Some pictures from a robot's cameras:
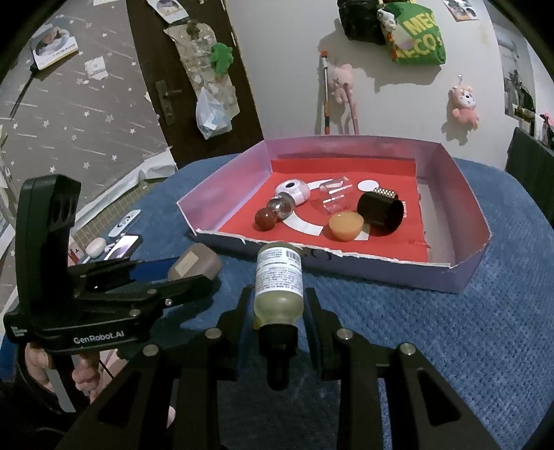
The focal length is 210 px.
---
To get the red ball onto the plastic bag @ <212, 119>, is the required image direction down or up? up
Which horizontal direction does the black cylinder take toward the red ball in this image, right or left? left
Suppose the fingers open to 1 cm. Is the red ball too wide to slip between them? Yes.
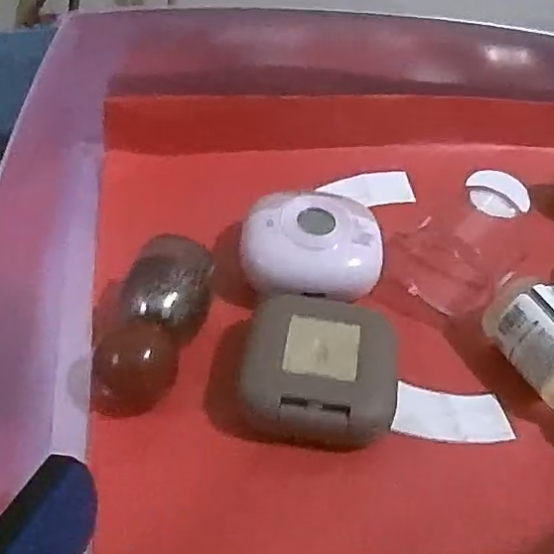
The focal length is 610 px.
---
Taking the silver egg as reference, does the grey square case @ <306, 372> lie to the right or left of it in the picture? right
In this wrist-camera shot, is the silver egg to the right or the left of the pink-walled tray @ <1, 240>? right
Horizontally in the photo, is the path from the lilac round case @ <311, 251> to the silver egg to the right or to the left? left
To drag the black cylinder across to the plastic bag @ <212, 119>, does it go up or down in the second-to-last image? up
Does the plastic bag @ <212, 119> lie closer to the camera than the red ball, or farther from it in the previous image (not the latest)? farther
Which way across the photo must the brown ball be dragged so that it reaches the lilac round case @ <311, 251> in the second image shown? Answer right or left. right
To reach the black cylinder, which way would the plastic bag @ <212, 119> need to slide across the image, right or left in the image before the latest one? right
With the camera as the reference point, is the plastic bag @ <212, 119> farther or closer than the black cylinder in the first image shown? farther
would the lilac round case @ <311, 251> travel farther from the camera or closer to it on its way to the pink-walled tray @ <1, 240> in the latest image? closer
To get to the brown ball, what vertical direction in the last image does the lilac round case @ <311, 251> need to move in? down
